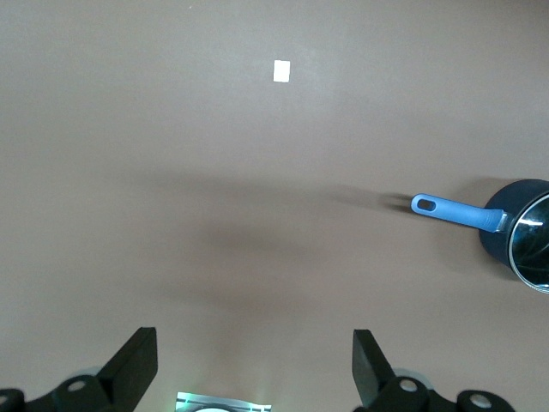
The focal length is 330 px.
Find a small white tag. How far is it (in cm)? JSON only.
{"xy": [281, 72], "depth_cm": 51.0}
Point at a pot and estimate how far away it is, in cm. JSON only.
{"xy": [507, 231], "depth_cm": 51.3}
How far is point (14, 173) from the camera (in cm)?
54.6
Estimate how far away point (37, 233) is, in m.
0.575
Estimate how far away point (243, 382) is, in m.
0.661
